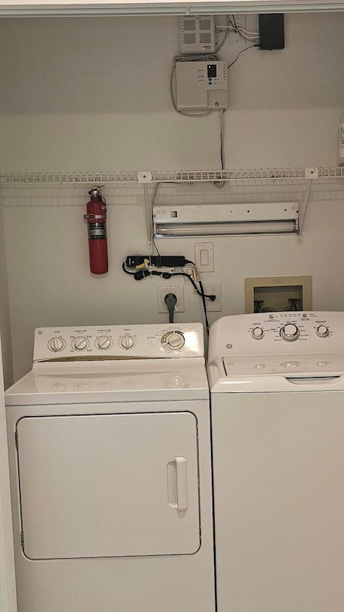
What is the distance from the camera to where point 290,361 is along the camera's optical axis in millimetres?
2443

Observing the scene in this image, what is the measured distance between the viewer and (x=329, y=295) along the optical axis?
9.50 feet

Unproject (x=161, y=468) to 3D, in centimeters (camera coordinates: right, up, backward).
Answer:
(-3, -52, -219)

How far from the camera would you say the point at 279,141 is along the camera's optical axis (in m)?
2.84

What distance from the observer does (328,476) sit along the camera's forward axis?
2.16 m

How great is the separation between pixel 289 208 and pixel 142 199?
603 millimetres

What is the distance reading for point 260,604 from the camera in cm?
221

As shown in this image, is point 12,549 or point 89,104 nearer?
point 12,549

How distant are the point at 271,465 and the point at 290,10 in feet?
4.40

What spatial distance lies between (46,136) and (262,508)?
169 cm

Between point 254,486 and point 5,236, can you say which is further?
point 5,236

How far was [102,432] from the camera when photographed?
7.14 ft

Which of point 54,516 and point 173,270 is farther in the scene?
point 173,270

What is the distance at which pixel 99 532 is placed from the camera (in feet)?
7.22

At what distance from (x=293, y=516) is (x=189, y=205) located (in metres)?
1.31

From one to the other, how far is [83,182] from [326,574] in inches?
68.0

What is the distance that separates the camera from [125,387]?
2198mm

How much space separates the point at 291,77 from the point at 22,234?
4.15 feet

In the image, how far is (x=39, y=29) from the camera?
280cm

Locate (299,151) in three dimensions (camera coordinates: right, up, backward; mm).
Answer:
(519, 626, -2836)

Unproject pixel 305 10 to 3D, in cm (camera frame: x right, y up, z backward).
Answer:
(37, 82, -196)
